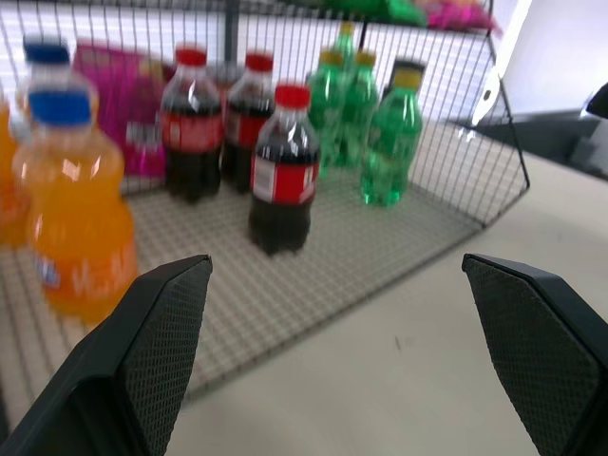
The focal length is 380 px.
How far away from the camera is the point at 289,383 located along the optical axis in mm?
247

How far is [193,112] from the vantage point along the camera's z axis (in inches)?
13.74

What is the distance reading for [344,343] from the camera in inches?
11.09

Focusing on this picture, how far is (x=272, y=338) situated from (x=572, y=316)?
231mm

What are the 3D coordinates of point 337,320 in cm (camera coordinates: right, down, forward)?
(2.8, 7.3, 30.0)

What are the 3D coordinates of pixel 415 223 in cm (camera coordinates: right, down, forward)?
(13.6, -0.7, 44.8)

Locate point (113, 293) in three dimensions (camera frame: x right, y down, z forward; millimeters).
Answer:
(-128, 43, 251)

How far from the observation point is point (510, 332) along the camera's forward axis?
0.267 ft

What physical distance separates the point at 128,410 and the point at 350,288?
28.5 cm

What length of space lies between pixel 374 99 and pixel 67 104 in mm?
396

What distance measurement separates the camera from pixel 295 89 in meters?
0.292

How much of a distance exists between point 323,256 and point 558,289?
0.297 m

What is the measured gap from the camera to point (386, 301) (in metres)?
0.327

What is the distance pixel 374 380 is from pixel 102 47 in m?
0.520

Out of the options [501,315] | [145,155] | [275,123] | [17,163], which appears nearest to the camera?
[501,315]

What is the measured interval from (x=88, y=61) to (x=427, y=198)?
0.467 meters

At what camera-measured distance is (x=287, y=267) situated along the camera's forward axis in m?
0.347

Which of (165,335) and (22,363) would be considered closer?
(165,335)

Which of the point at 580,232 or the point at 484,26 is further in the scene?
the point at 580,232

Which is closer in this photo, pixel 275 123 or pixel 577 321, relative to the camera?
pixel 577 321

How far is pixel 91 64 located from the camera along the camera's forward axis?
0.455m

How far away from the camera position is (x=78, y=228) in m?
0.218

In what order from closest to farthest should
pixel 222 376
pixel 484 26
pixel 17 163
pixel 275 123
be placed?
pixel 17 163 → pixel 222 376 → pixel 275 123 → pixel 484 26
